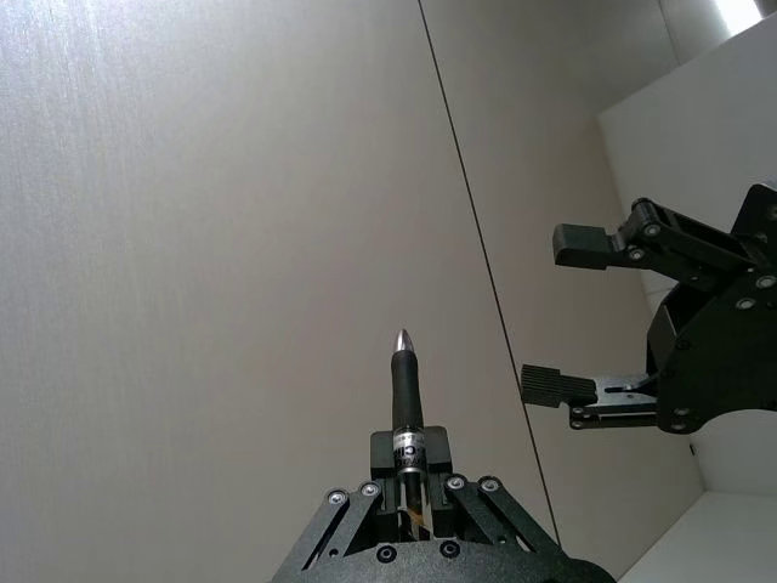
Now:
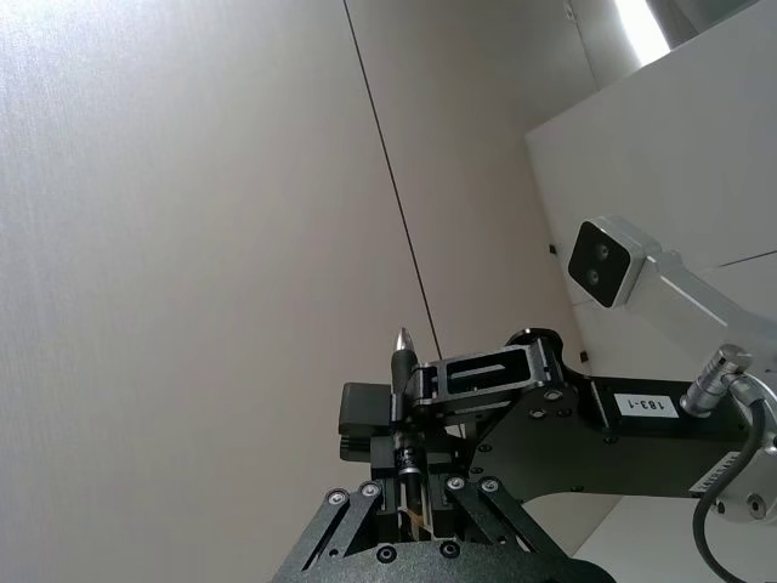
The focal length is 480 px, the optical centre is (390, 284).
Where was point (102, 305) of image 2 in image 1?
[188, 278]
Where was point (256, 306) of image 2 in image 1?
[328, 284]
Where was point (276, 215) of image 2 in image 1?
[347, 195]
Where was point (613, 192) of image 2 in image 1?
[697, 172]
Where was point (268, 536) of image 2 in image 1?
hidden
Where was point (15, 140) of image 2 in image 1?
[112, 123]
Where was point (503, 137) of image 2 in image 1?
[575, 117]
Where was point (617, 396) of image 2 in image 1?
moved
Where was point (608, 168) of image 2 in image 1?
[692, 146]
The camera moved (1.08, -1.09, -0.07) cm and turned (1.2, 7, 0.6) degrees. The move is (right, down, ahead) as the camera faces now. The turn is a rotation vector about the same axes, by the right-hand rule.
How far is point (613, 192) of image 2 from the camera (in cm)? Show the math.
Match in image 1: (697, 172)
Lens distortion: small
Without the rotation = (697, 172) rotated by (-1.2, -7, -0.6) degrees = (618, 187)
Parallax in x = 618 - 613 = 5 px, too small to triangulate
Estimated depth: about 82.4 cm
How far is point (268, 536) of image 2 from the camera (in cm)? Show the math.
Match in image 1: hidden, so can't triangulate
Estimated depth: about 39.0 cm
